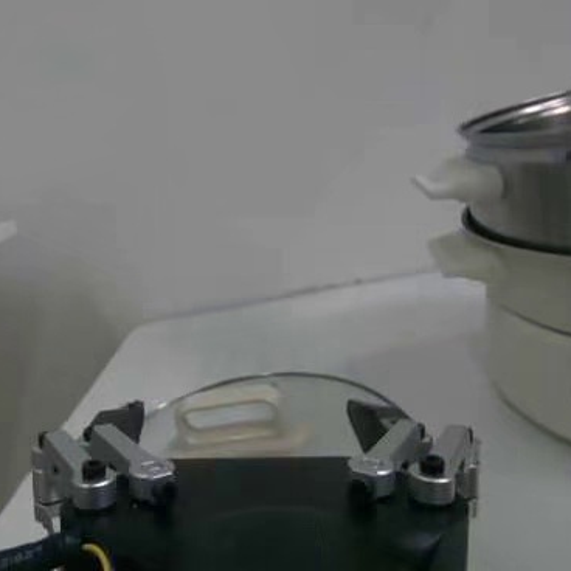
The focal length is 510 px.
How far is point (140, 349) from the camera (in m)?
0.703
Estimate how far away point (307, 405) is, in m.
0.475
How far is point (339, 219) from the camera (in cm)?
71.7
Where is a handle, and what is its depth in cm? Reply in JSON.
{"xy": [466, 180], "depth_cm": 34.2}
